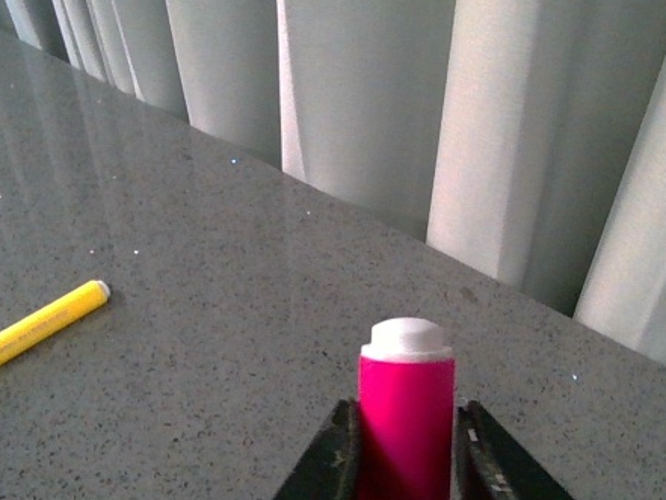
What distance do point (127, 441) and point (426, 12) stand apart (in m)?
0.298

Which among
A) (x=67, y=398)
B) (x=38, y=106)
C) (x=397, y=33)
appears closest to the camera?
(x=67, y=398)

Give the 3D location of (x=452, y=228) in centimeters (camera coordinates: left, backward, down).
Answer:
(-8.1, -40.8, -1.4)

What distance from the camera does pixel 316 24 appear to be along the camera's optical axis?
1.307 ft

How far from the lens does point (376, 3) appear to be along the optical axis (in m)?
0.380

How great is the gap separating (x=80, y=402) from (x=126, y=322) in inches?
2.41

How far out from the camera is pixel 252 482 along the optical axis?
10.68 inches

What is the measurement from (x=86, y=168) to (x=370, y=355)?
1.554ft

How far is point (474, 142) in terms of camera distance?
0.356 meters

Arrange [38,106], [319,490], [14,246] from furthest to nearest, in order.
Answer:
[38,106] > [14,246] > [319,490]

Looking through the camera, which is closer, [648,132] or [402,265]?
[648,132]

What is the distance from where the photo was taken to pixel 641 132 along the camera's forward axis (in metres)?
0.309

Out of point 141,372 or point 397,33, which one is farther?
point 397,33

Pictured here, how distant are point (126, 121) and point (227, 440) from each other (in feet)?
1.268

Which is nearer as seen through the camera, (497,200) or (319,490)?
(319,490)

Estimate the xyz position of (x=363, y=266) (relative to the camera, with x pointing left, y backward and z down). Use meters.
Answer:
(-0.020, -0.406, 0.012)

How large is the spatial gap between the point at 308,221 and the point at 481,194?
13.2 cm

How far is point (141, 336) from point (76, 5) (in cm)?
40.4

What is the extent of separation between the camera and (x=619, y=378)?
32.8cm

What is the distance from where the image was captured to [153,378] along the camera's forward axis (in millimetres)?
323

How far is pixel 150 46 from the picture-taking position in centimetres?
55.9

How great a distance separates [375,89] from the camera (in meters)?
0.414

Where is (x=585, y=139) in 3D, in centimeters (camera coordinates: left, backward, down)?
(-14.8, -35.2, -6.4)
